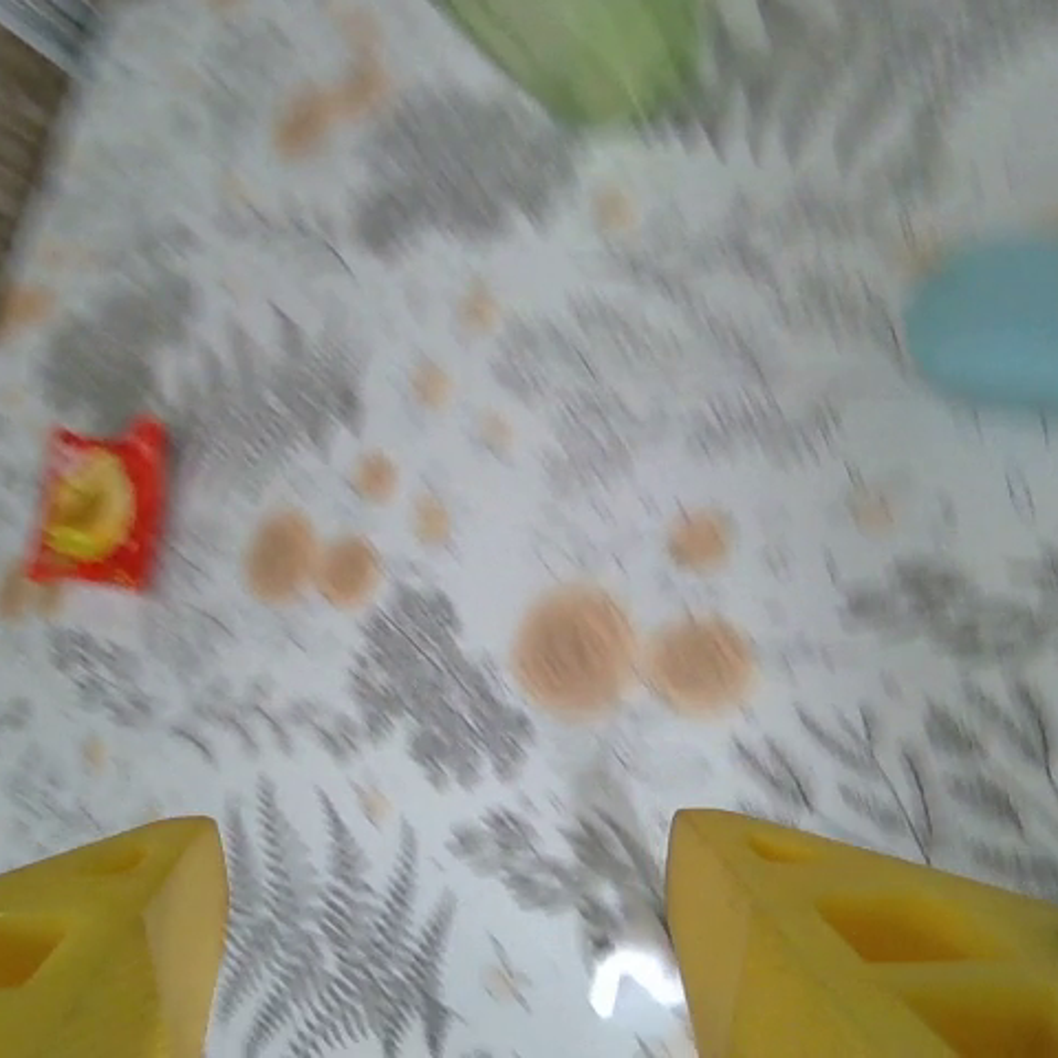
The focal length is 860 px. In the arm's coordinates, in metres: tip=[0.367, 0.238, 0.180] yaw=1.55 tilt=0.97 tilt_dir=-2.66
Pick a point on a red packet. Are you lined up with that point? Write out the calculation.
Red packet: at (104, 483)
Going straight down, the gripper lands at: (822, 850)
Error right in the image: about -0.309 m
Error up in the image: about 0.182 m
Image right, in the arm's axes = (cos(yaw), sin(yaw)) = (cos(1.55), sin(1.55)) = (0.021, 1.000)
Image up, in the arm's axes = (-sin(yaw), cos(yaw)) = (-1.000, 0.021)
Move = error right * image right + error up * image up = -0.309 * (0.021, 1.000) + 0.182 * (-1.000, 0.021) = (-0.188, -0.305) m
Goal = tip + move = (0.367, 0.238) + (-0.188, -0.305) = (0.179, -0.067) m
Distance to move = sqrt((-0.188)^2 + (-0.305)^2) = 0.358 m
Lined up (within 0.02 m)? 0.358 >= 0.02, so no
